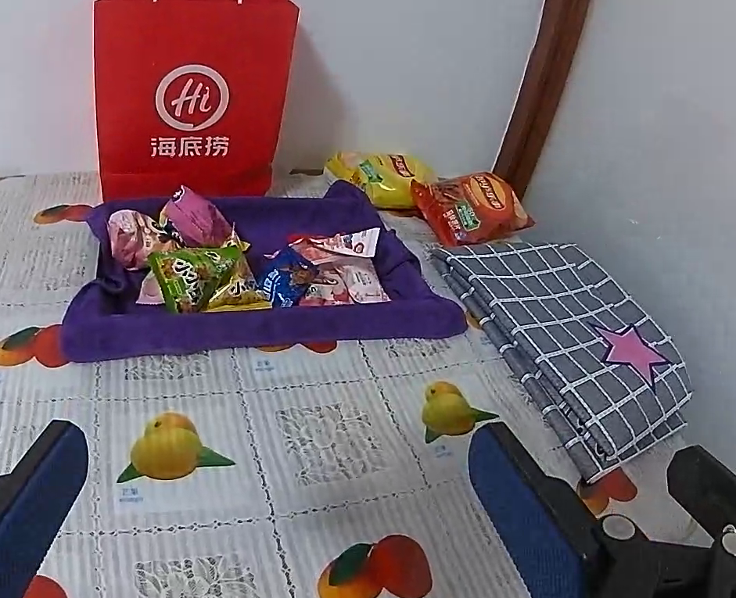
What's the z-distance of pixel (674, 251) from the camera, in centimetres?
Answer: 60.1
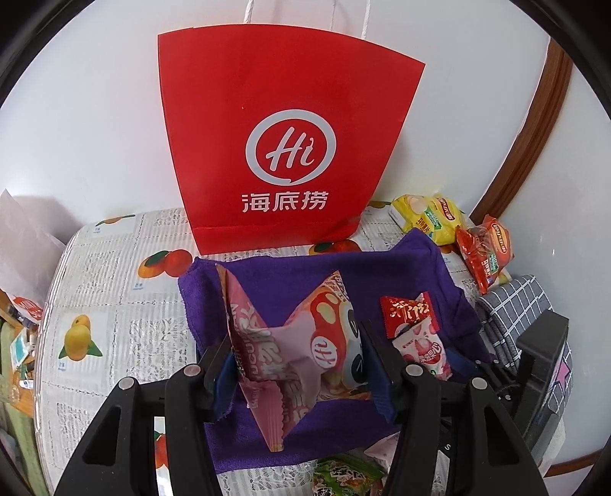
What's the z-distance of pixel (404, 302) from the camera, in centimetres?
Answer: 26.8
